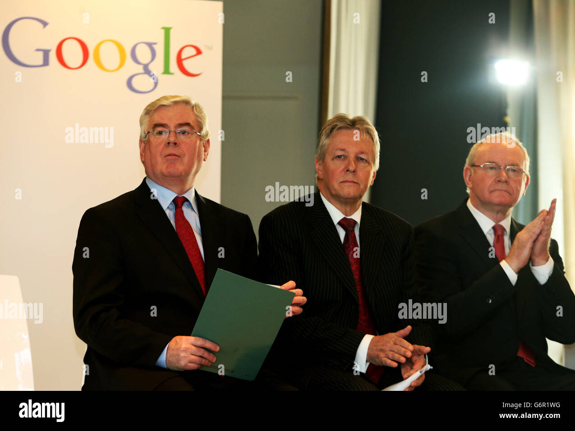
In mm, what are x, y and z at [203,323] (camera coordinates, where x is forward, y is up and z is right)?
(2165, -397, -308)

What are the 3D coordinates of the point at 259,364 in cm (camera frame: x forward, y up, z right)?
(239, -61, -11)

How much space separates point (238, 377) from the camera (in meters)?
2.39

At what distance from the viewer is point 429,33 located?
4.26m

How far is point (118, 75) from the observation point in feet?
10.9

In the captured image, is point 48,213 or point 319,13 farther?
point 319,13

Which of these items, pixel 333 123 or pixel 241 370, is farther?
pixel 333 123

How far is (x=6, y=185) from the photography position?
3185 mm

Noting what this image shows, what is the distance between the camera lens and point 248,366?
237 cm

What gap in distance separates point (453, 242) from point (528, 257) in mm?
366

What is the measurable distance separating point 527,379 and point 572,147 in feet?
5.91

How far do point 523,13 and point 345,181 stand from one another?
7.57 ft

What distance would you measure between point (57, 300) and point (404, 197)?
2.47m

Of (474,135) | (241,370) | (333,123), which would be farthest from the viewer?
(474,135)

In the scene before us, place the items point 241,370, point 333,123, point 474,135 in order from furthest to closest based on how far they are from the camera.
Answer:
1. point 474,135
2. point 333,123
3. point 241,370

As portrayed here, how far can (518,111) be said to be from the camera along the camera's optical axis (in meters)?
4.12

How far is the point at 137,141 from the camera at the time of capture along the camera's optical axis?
334 centimetres

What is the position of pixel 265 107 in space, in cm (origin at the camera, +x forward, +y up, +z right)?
(438, 80, -16)

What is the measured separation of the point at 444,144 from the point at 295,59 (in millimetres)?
1277

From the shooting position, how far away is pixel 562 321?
3.00m

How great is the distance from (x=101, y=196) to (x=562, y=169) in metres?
2.98

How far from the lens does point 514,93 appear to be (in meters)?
4.15
